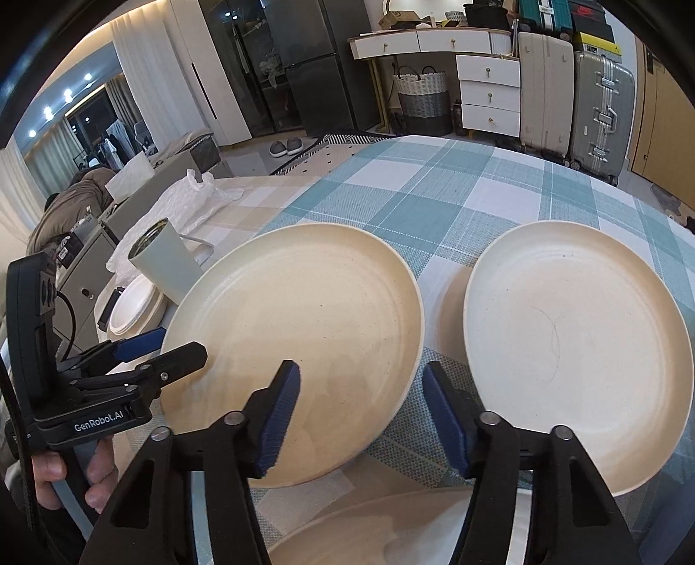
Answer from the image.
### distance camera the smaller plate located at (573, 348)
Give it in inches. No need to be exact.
6

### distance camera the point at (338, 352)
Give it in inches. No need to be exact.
7

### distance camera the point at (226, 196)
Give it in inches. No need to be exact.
27

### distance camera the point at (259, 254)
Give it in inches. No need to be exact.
10

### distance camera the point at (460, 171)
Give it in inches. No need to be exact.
12

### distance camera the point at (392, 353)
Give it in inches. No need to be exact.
7

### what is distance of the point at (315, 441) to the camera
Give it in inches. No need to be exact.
6

